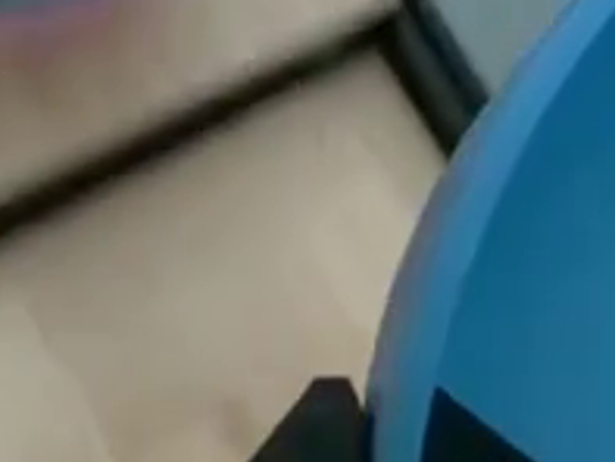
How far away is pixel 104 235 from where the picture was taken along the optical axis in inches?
13.27

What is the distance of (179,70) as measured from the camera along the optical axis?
0.32 m

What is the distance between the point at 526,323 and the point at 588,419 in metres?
0.02

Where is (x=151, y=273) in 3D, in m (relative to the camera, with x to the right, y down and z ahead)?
(-0.053, 0.014, 0.338)

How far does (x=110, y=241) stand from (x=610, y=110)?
9.52 inches

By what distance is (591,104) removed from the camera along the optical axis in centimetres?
11.6

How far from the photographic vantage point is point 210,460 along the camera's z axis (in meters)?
0.33

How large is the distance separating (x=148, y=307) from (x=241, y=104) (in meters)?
0.08

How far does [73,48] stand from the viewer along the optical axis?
0.31 metres

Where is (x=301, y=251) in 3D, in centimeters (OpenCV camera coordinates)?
(-0.3, 0.7, 35.3)

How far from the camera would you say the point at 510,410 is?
0.405 feet

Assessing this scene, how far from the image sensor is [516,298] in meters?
0.12

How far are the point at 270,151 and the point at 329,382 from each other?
0.26m

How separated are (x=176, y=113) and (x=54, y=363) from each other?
9.0 cm

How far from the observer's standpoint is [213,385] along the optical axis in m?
0.33

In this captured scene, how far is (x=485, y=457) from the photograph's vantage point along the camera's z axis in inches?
3.28

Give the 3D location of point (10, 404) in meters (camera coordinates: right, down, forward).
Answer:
(-0.095, 0.056, 0.317)
